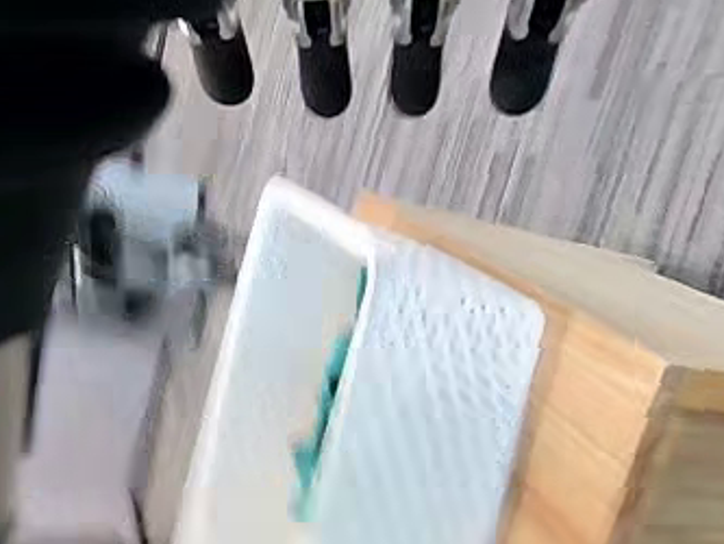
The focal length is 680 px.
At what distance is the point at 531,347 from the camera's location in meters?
0.374

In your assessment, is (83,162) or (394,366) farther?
(394,366)

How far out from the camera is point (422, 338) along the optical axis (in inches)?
13.11

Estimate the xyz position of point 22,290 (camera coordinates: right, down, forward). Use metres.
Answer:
(-0.032, 0.002, 0.064)

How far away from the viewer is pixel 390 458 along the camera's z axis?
0.346m

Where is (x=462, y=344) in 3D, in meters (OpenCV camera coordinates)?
(0.049, 0.035, 0.347)

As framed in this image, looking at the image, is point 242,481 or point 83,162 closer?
point 83,162

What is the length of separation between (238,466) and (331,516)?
0.314 metres

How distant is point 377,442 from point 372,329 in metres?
0.060

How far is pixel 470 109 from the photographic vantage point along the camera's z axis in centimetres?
114.5

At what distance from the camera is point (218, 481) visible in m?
0.644

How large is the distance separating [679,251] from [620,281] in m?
0.279

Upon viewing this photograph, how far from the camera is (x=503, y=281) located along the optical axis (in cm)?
41.6

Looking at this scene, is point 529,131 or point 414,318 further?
point 529,131

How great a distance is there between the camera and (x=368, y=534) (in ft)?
1.167

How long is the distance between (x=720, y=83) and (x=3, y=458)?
2.754ft

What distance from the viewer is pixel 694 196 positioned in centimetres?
77.6

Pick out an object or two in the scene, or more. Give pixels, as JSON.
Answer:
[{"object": "basket", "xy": [388, 392]}]
